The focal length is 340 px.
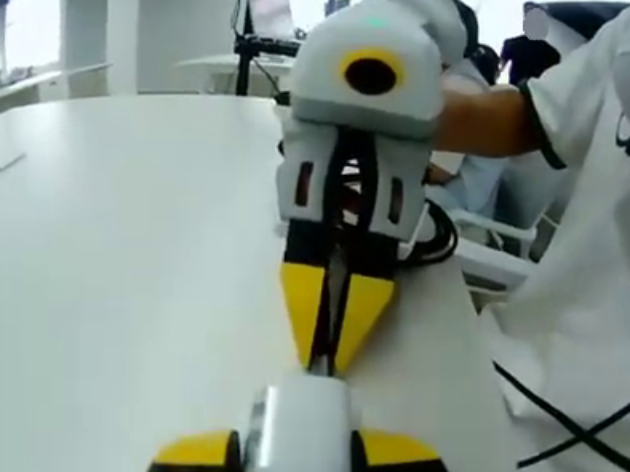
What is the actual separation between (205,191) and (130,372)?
0.20 meters

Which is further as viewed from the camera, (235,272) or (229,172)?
(229,172)

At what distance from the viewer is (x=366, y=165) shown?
7.44 inches

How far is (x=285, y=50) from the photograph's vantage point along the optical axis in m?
0.81

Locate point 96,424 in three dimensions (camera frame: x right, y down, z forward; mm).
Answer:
(-97, 82, 109)

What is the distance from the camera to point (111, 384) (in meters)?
0.13

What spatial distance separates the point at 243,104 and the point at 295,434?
2.163 ft

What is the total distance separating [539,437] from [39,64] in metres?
5.99

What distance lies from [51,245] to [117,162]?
0.17m

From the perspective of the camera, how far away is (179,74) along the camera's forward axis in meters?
4.42

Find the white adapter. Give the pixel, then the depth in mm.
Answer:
(299,445), 92 mm

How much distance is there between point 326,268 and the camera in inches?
6.28

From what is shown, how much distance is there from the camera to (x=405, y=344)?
0.18 metres

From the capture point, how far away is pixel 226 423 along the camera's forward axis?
126 millimetres

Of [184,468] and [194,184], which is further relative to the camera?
[194,184]

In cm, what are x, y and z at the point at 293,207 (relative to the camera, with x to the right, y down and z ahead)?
(-1.1, -1.4, 16.6)

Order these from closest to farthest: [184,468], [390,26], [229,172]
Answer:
[184,468]
[390,26]
[229,172]

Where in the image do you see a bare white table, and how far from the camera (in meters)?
(43,309), 0.154 meters

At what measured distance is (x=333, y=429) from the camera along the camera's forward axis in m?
0.10
